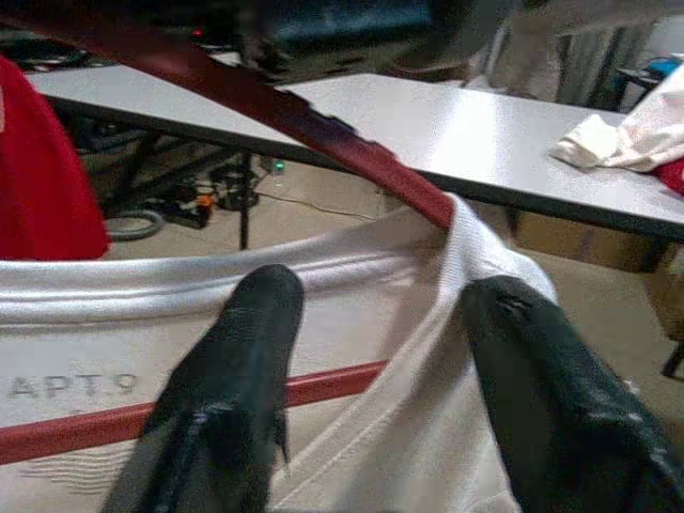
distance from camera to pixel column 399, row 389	10 centimeters
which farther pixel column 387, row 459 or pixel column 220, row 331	Pixel column 387, row 459
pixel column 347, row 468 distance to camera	11 centimeters
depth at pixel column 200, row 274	12 centimeters
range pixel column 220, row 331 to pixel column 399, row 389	5 centimeters
